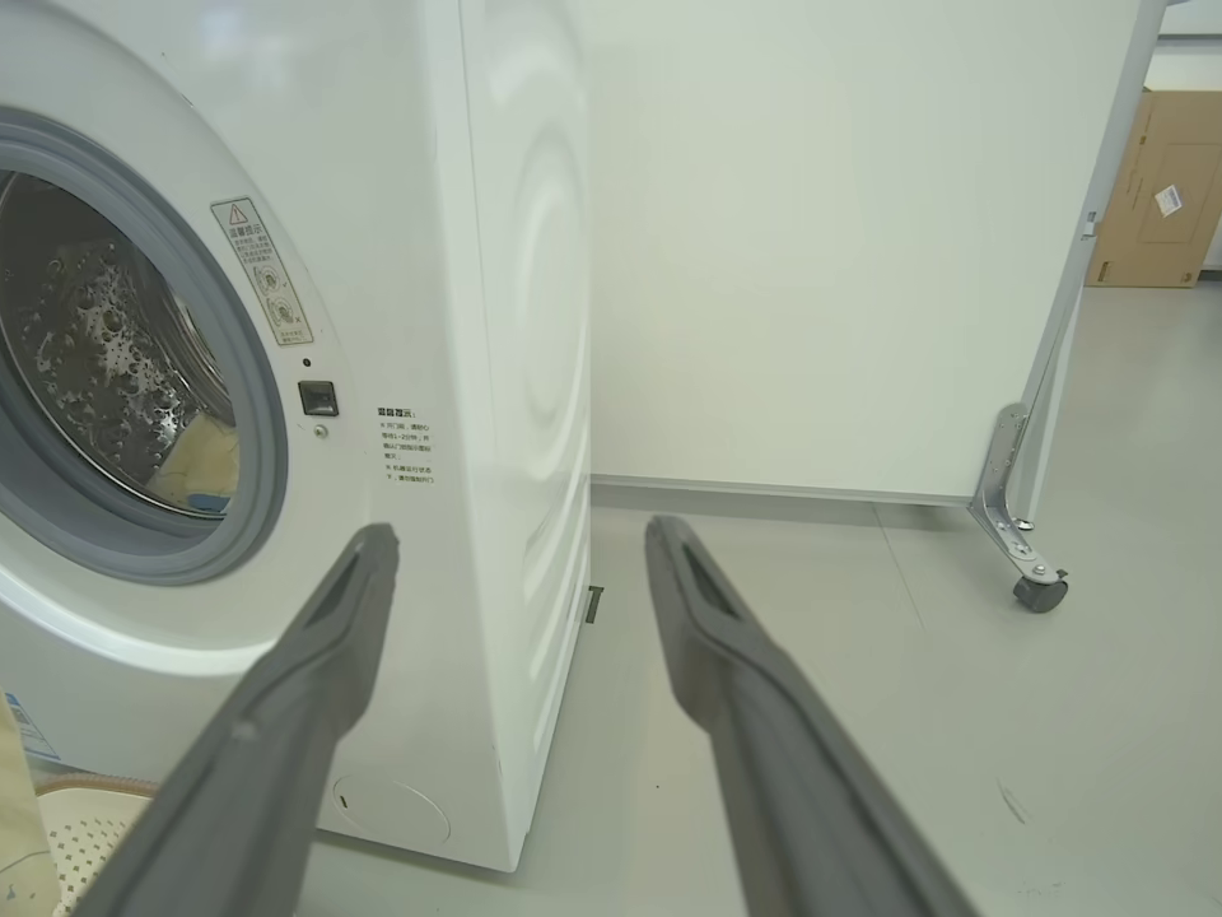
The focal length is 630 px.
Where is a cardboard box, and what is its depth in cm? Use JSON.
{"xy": [1190, 131], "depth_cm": 171.5}
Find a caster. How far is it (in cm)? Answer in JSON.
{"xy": [1038, 596], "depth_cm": 82.6}
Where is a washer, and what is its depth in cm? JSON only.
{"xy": [177, 233], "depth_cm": 34.8}
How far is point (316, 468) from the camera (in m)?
0.41
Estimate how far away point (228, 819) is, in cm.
6.1
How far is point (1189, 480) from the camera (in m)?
1.07
